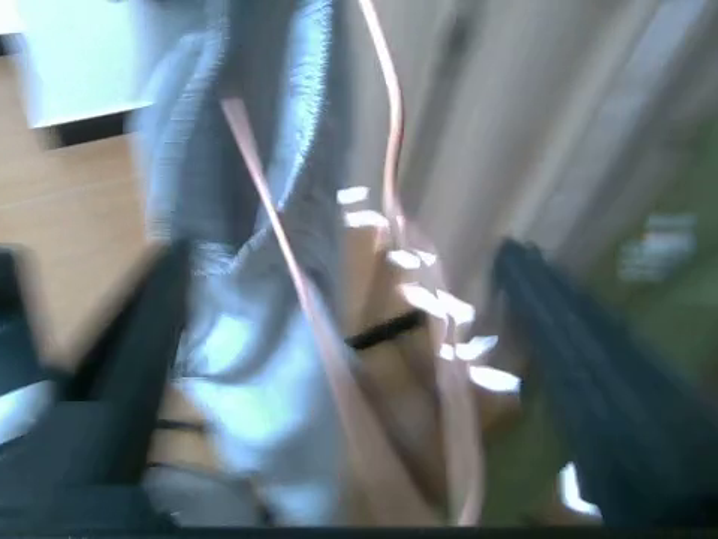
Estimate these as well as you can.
As for the surface at 537,23 and the surface at 84,291, the farther away is the surface at 84,291.
The distance from the camera to the surface at 9,117 is 1.75 m.
The distance from the camera to the surface at 44,289 is 1.26 m.
In camera coordinates, the surface at 136,204 has a depth of 1.51 m.
The surface at 84,291 lies at a distance from the surface at 576,54 of about 1.25 m.
The camera depth at the surface at 392,388 is 1.17 m.
In camera coordinates, the surface at 576,54 has a depth of 0.74 m.
The estimated distance from the surface at 44,289 to the surface at 537,23 is 1.31 m.
